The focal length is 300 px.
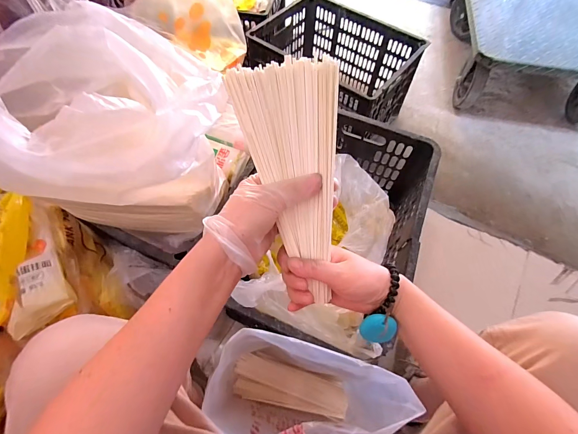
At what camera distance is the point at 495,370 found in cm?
26.2

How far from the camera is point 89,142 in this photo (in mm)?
311

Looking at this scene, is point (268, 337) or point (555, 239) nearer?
point (268, 337)

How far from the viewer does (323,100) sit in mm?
270

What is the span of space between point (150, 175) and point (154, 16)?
1.413ft

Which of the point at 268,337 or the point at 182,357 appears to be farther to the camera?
the point at 268,337

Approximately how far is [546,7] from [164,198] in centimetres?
154.7

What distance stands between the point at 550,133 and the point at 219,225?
1402mm

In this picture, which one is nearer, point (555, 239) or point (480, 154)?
point (555, 239)

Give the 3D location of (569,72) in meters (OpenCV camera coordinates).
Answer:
(0.896, -0.461, 0.953)

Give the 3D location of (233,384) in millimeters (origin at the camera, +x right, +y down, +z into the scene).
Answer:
(-120, 358, 638)

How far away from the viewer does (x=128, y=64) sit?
1.264 feet

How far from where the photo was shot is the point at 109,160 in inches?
12.98

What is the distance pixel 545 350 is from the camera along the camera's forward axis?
0.30m

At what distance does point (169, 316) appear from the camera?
24.6 centimetres

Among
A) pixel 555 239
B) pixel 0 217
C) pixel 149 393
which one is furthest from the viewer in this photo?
pixel 555 239

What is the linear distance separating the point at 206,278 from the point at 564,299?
3.191 ft

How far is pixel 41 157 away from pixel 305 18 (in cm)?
112.7

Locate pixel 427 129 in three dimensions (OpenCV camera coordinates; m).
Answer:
(0.532, -0.335, 1.146)

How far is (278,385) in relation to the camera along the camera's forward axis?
0.63 metres

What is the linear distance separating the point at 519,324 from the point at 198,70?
1.609 ft

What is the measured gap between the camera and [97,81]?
0.44 meters

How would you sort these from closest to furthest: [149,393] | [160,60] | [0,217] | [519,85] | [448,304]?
[149,393], [160,60], [0,217], [448,304], [519,85]
